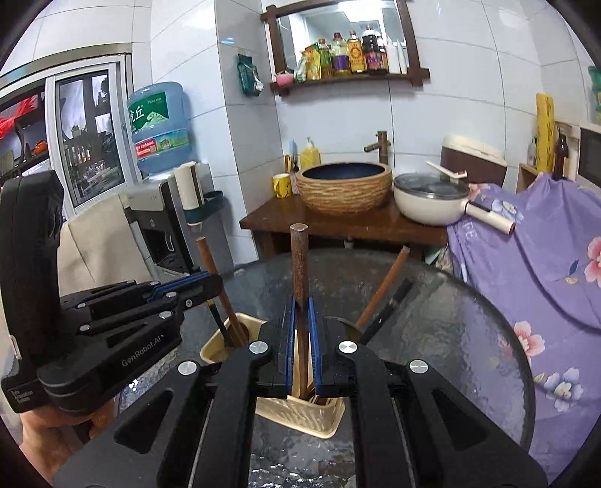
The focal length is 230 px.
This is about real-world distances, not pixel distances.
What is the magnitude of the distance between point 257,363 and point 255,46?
1287 millimetres

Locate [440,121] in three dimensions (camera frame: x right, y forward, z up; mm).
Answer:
(646, 818, 556)

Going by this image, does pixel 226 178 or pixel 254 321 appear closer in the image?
pixel 254 321

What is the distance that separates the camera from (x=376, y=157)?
1035 mm

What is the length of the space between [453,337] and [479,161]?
2.268 feet

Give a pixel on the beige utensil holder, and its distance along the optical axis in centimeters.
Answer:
(300, 413), 17.9 centimeters

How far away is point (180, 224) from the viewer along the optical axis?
0.846 m

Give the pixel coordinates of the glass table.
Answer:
[450, 338]

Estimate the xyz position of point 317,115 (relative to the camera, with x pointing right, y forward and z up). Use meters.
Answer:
(0.090, 1.040, 0.639)

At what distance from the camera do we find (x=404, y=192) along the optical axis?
0.682 m

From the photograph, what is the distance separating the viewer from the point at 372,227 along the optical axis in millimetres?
736

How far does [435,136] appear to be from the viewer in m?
0.861

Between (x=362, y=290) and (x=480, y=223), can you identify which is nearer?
(x=362, y=290)

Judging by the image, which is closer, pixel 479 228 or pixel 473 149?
pixel 479 228

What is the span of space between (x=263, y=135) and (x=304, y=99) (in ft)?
0.946

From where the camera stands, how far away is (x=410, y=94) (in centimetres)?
81.1

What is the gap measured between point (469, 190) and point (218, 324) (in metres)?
0.815

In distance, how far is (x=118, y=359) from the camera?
0.061 meters

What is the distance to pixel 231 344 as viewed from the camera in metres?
0.231
